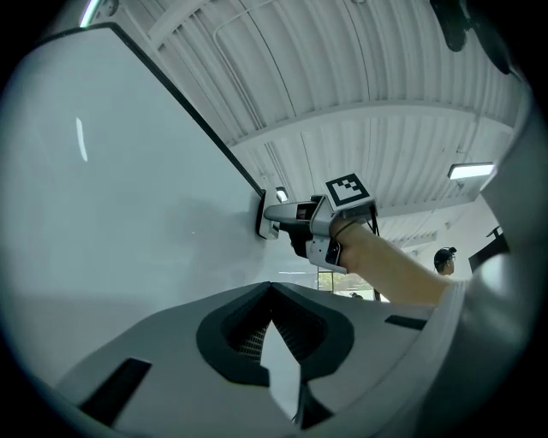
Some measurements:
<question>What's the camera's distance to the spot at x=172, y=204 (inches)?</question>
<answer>5.6 in.</answer>
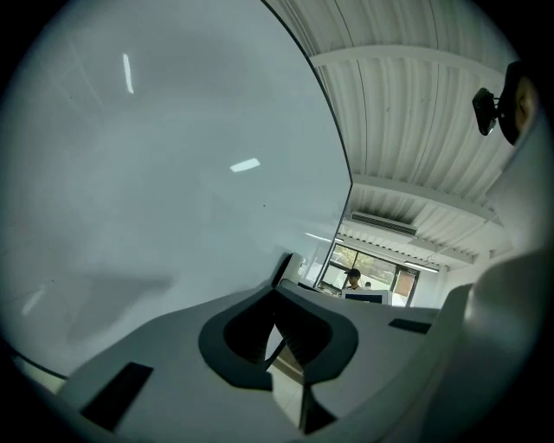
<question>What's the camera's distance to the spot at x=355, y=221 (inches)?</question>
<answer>107.1 in.</answer>
